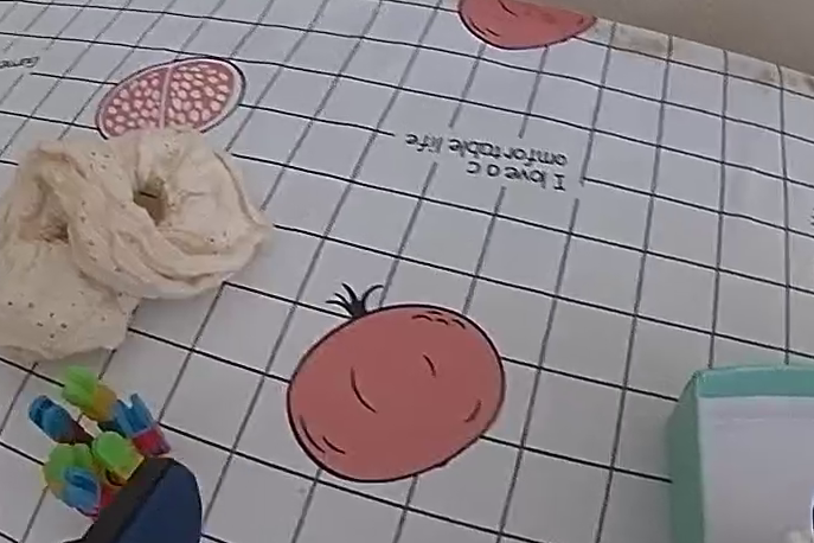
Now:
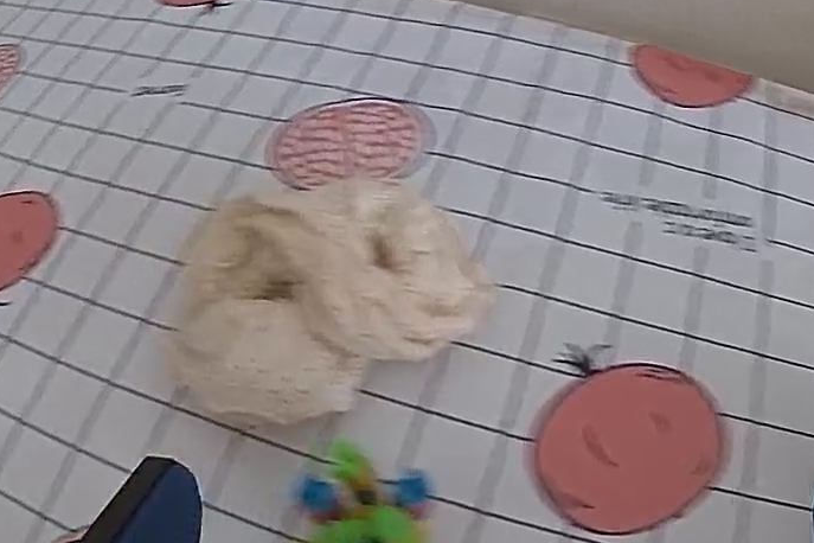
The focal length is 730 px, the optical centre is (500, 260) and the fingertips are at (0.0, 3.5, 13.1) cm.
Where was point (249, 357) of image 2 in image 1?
[20, 293]
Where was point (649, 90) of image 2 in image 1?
[475, 35]
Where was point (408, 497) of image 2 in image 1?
[128, 424]
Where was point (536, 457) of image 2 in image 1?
[290, 398]
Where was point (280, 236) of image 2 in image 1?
[55, 179]
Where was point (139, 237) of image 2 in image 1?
out of view
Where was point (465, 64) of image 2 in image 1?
[292, 20]
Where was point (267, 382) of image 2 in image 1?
[34, 316]
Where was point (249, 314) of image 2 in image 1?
[26, 254]
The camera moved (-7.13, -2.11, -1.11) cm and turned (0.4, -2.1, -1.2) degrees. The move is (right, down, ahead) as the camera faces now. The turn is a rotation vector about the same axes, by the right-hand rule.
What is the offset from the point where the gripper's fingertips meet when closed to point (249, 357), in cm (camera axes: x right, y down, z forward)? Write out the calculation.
Match in image 1: (20, 293)
Lens distortion: too large to triangulate
Depth by eye ≈ 21.7 cm
Right of the camera ≈ -7.8 cm
Down from the camera ≈ 3.0 cm
From the fingertips = (right, down, depth) - fingertips = (-7.8, 3.0, 21.7) - (0.0, 3.5, 13.1) = (-7.8, -0.5, 8.6) cm
Between the fingers? no
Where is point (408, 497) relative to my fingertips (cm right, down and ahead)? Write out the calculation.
Match in image 1: (128, 424)
Lens distortion: too large to triangulate
Depth by eye ≈ 19.3 cm
Right of the camera ≈ -2.5 cm
Down from the camera ≈ 6.5 cm
From the fingertips = (right, down, depth) - fingertips = (-2.5, 6.5, 19.3) - (0.0, 3.5, 13.1) = (-2.5, 3.0, 6.2) cm
Between the fingers? no
